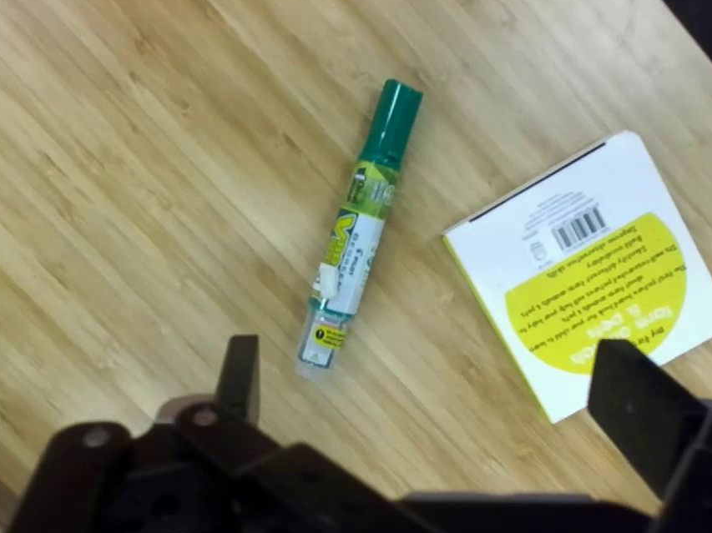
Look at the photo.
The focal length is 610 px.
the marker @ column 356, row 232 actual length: 127 mm
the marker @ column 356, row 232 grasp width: 20 mm
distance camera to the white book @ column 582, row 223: 265 mm
